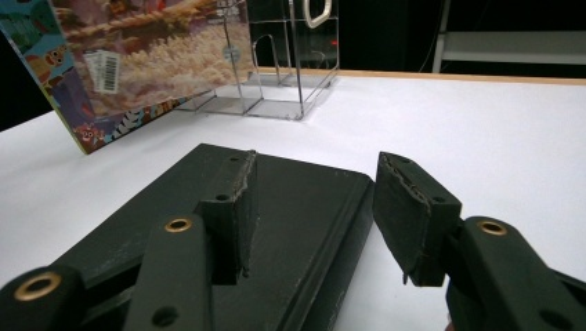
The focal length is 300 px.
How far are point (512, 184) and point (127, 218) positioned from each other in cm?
27.5

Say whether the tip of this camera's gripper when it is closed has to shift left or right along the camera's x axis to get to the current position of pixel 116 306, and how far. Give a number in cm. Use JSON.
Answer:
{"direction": "left", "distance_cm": 4.5}

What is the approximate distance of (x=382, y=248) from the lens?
193mm

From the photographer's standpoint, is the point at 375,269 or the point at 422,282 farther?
the point at 375,269

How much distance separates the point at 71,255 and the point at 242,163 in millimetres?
144

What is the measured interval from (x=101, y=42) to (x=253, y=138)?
175mm

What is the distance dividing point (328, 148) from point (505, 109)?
19.7 centimetres

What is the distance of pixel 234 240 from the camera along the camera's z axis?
0.247 ft

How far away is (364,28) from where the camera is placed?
161.9cm

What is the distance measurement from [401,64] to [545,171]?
147.1cm

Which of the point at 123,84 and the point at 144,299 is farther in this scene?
the point at 123,84

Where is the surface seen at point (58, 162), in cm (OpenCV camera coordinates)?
(-26.9, -0.4, 34.3)

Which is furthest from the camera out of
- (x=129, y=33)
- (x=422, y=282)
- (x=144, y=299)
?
(x=129, y=33)

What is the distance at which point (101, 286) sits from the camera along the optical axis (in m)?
0.064

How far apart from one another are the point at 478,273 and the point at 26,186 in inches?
15.65

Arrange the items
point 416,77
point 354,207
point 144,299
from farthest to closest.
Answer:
point 416,77
point 354,207
point 144,299

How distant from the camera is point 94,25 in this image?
0.927ft

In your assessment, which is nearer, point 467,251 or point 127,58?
point 467,251

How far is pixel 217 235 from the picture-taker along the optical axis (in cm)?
7.5

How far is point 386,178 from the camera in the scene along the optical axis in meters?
0.095

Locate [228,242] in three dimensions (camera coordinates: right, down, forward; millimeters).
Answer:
(-16, 19, 75)

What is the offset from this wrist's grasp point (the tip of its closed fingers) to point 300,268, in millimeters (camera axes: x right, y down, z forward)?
(-5, 43, 32)

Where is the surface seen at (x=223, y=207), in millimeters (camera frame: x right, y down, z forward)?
(-17, 10, 73)

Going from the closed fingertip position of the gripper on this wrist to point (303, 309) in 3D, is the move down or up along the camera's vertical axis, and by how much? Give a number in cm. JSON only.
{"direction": "down", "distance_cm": 5.5}

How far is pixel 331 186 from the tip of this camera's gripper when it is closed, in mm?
80

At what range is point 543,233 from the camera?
187 mm

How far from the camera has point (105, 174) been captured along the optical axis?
308mm
